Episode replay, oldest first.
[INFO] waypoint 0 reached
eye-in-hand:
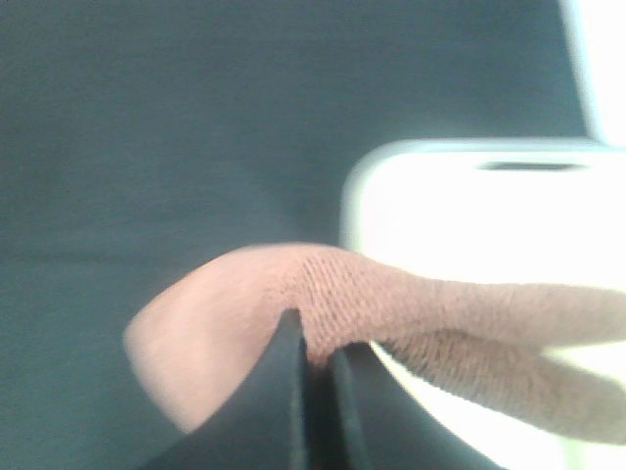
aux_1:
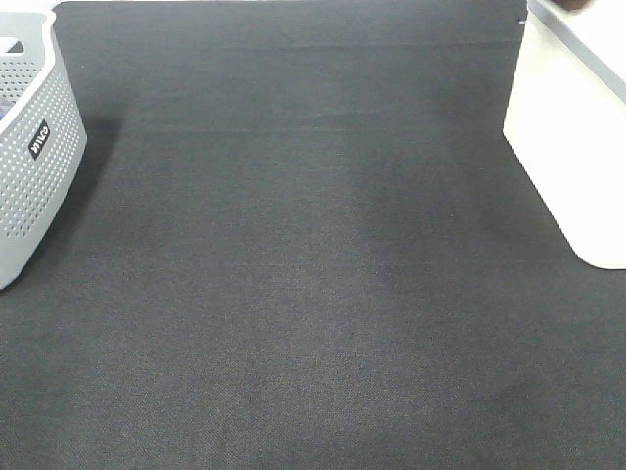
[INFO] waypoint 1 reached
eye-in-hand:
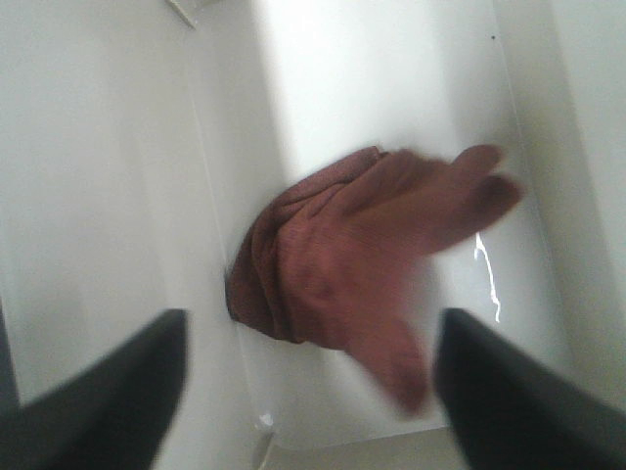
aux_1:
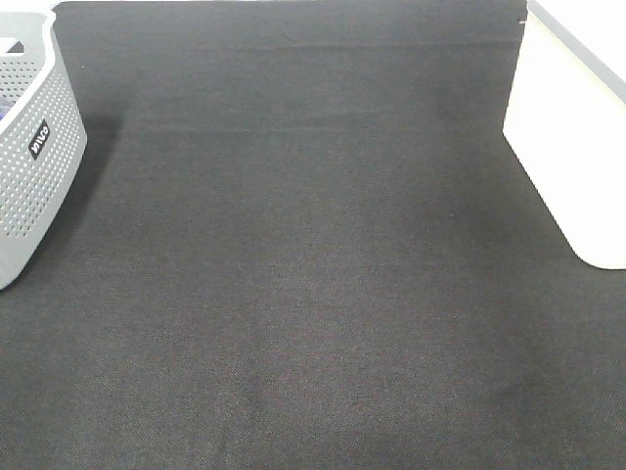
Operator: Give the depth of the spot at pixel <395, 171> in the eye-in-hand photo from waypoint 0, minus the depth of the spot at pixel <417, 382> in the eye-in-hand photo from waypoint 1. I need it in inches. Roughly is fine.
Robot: 10 inches
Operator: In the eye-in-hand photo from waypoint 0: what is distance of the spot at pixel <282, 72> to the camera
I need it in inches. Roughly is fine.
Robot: ~24 inches
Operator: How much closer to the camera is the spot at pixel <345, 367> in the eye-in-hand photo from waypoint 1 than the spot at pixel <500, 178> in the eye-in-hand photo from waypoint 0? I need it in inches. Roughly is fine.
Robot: 8 inches
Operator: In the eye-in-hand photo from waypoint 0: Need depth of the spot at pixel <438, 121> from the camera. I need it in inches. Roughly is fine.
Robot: ~23 inches
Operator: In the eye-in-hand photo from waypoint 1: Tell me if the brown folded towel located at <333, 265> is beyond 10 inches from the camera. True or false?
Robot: true
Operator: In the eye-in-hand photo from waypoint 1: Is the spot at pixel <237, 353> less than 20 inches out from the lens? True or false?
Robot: true
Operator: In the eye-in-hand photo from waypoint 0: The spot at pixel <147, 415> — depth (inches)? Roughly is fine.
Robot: ~19 inches
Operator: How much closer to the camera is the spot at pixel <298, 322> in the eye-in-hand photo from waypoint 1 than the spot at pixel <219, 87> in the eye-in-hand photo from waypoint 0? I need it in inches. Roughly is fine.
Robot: 11 inches
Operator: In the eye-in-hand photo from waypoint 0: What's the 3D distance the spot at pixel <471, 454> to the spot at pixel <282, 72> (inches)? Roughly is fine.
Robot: ~23 inches
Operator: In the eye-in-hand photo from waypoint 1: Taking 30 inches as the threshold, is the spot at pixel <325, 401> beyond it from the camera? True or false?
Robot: false
